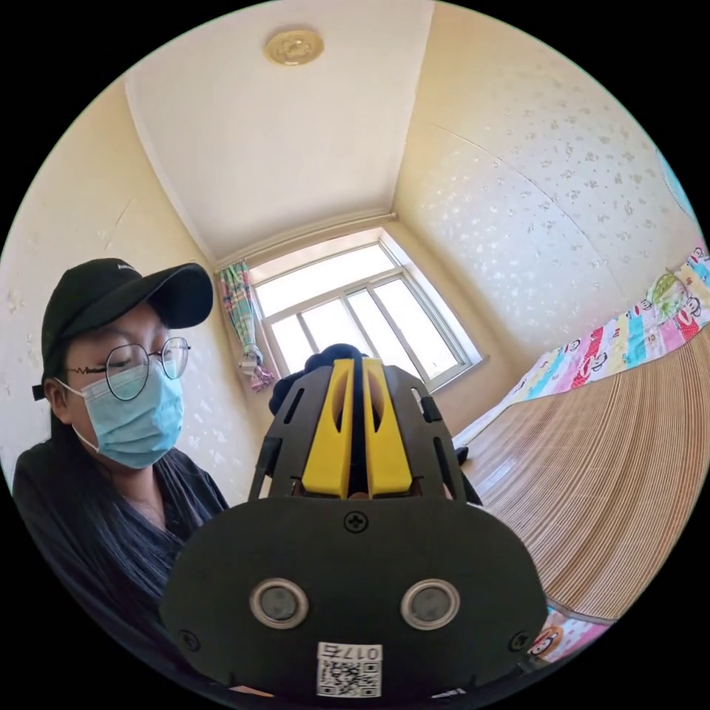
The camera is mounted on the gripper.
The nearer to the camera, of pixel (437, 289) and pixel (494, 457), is pixel (494, 457).
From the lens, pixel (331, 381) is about 0.10 metres away.
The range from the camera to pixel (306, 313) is 2.38 metres.
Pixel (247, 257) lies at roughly 2.26 metres from the camera.
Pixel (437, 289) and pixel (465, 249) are 0.57 metres apart.
